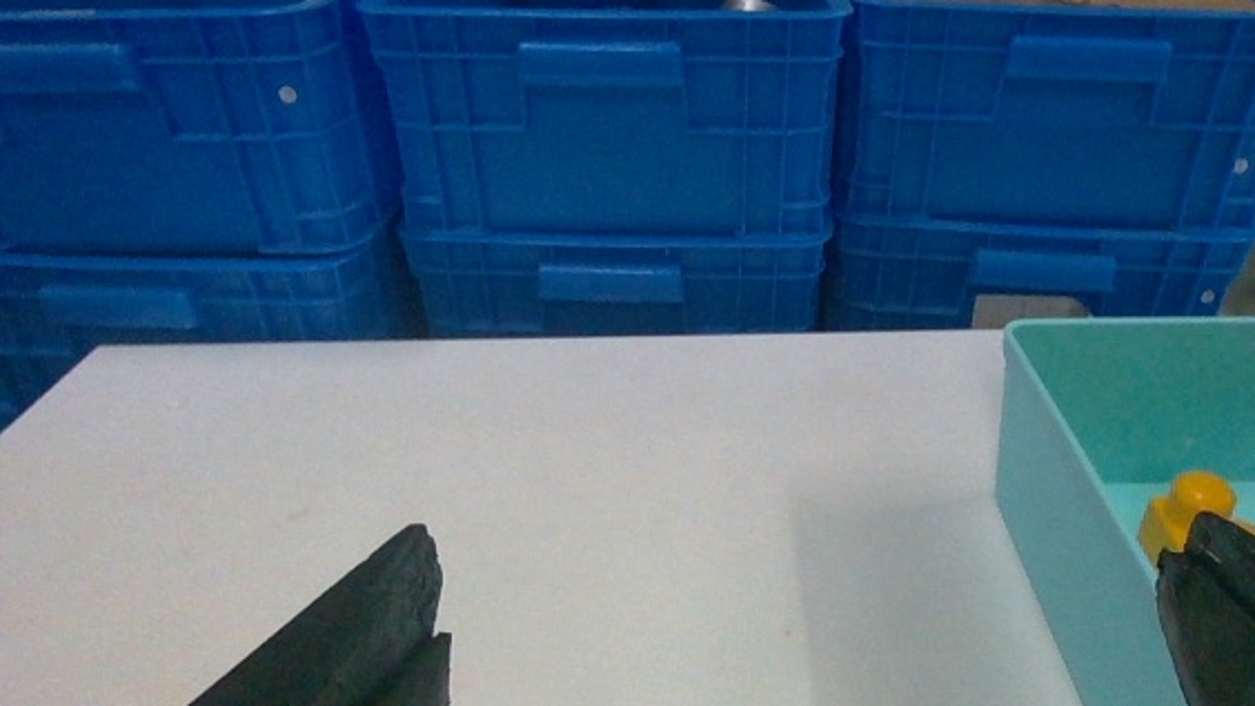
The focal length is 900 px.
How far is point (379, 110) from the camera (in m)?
0.62
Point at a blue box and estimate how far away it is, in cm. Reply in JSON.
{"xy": [675, 116], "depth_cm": 59.6}
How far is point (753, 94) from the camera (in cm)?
59.0
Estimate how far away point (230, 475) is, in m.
0.50
